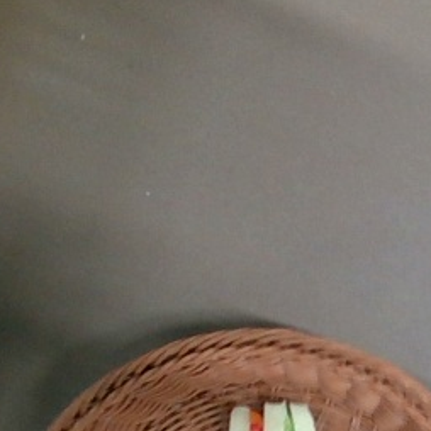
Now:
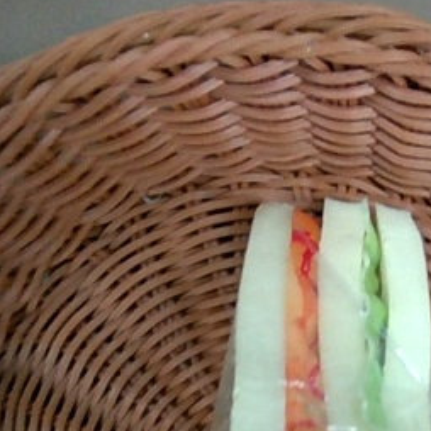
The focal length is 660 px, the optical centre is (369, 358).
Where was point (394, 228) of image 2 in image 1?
[299, 416]
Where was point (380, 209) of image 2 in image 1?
[292, 406]
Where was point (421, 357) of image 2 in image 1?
out of view
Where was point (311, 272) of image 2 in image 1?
out of view
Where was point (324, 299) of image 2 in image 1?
out of view
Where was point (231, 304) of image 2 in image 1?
out of view
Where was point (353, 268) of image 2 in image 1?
out of view
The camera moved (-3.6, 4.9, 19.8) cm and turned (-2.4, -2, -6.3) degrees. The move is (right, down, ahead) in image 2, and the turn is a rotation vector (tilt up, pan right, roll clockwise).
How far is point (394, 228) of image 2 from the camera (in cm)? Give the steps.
In image 1: (299, 416)
Lens distortion: small
With the camera's turn undone = (299, 416) rotated by (2.4, 2, 6.3) degrees = (318, 381)
Parallax in y = 381 - 228 = 153 px
Pixels from centre = 381 - 358 = 23 px
Depth = (focal length * move down - pixels from centre * move ahead) / parallax = (660 * 4.9 - 23 * 19.8) / 153 = (3234 - 455.4) / 153 = 2778.6 / 153 = 18.2 cm
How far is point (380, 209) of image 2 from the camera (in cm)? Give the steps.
In image 1: (292, 406)
Lens distortion: small
With the camera's turn undone = (292, 406) rotated by (2.4, 2, 6.3) degrees = (312, 371)
Parallax in y = 371 - 209 = 162 px
Pixels from centre = 371 - 358 = 13 px
Depth = (focal length * move down - pixels from centre * move ahead) / parallax = (660 * 4.9 - 13 * 19.8) / 162 = (3234 - 257.4) / 162 = 2976.6 / 162 = 18.4 cm
